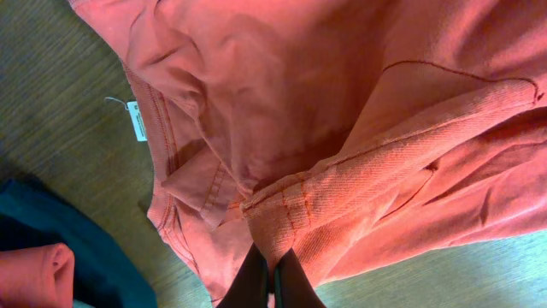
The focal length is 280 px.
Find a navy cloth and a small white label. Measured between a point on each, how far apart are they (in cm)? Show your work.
Navy cloth: pixel (40, 222), depth ≈ 21.4 cm
Small white label: pixel (132, 103), depth ≈ 21.4 cm
Difference across the image ≈ 11.7 cm
Depth difference = 21.4 - 21.4 = 0.0 cm
Total distance = sqrt(difference across the image^2 + depth difference^2) = sqrt(11.7^2 + 0.0^2) = 11.7 cm
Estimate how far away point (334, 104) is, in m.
0.200
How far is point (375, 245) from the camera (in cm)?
24.1
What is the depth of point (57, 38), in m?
0.198
